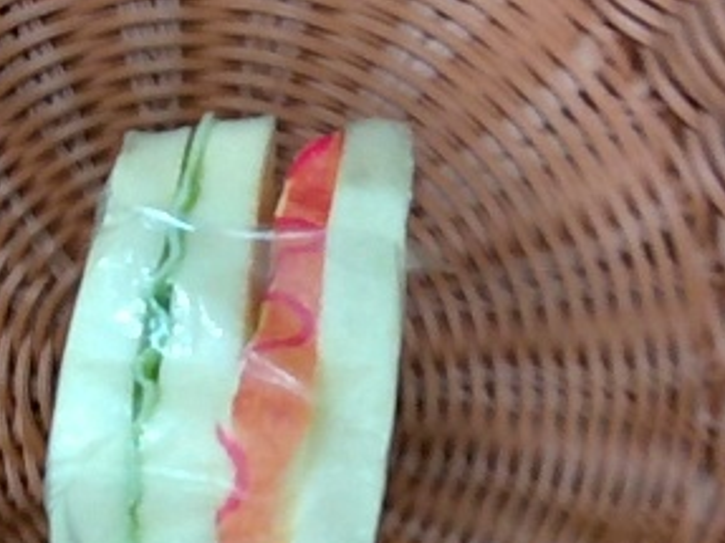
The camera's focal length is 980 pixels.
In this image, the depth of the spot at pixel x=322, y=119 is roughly 8.0 inches.
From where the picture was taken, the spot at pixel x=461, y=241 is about 8.2 inches away.
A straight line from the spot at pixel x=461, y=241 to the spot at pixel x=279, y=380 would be 3.2 inches long.
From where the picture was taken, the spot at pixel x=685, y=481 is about 8.6 inches away.
